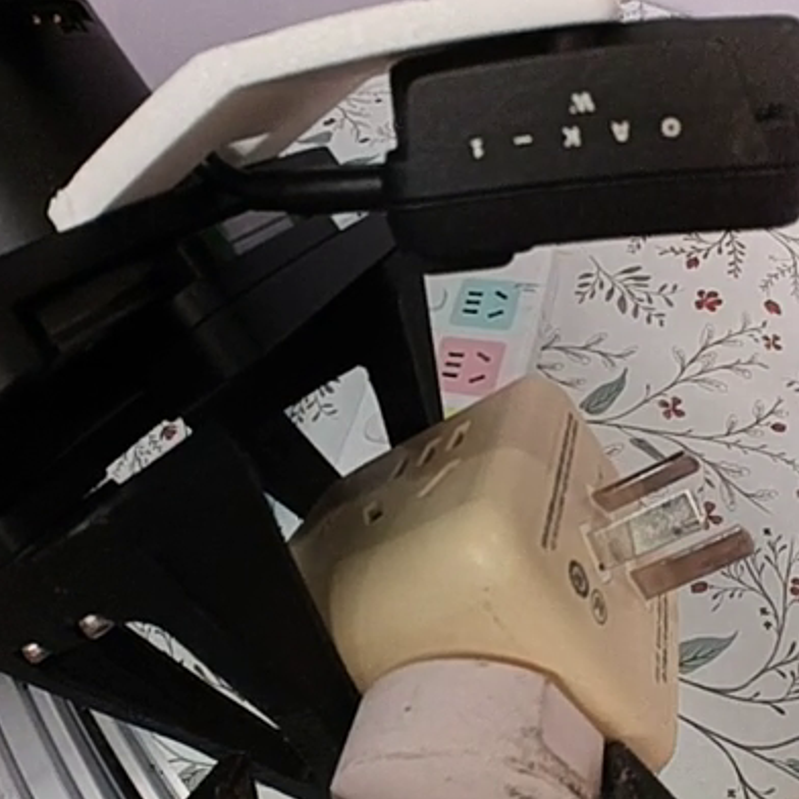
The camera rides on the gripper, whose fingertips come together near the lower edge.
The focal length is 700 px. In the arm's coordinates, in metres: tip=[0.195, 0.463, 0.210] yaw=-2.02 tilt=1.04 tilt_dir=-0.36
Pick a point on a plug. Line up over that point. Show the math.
Plug: at (490, 575)
Where the gripper would land: (422, 783)
Offset right in the image ≈ 0.013 m
Offset up in the image ≈ 0.023 m
Image right, in the arm's axes = (cos(yaw), sin(yaw)) = (cos(-2.02), sin(-2.02)) = (-0.434, -0.901)
Image up, in the arm's axes = (-sin(yaw), cos(yaw)) = (0.901, -0.434)
Move = offset right × image right + offset up × image up = 0.013 × (-0.434, -0.901) + 0.023 × (0.901, -0.434) = (0.015, -0.022) m
New position = tip + move = (0.195, 0.463) + (0.015, -0.022) = (0.210, 0.441) m
Distance to move = √(0.015² + (-0.022)²) = 0.027 m
Lined up already (within 0.02 m)? 0.027 ≥ 0.02, so no
